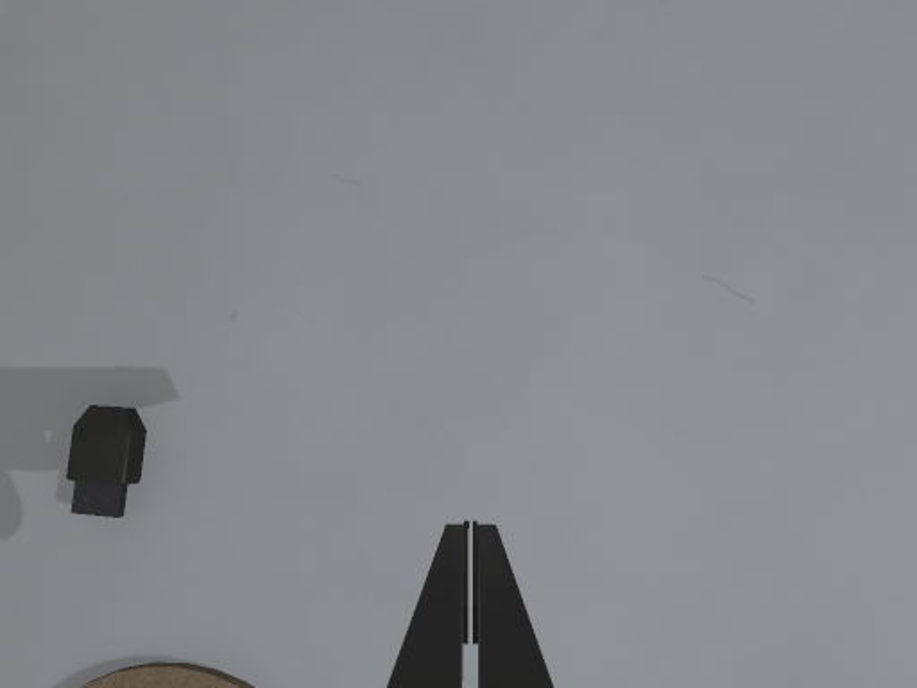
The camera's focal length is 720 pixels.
Q1. how much do i slide the jaws over and up or down so they're lined up on pixel x=862, y=604
Roughly is fine.
A1. Right 10cm and down 5cm

Q2. Sideways, where's the plug at x=104, y=459 compared to the fingertips? Roughly is fine.
A2. Left 10cm

Q3. Along the approach direction, how far is the plug at x=104, y=459 past the fingertips? Roughly is fine.
A3. Around 7cm

Q4. How much space is there between your fingertips and pixel x=695, y=146? Roughly is fine.
A4. Around 13cm

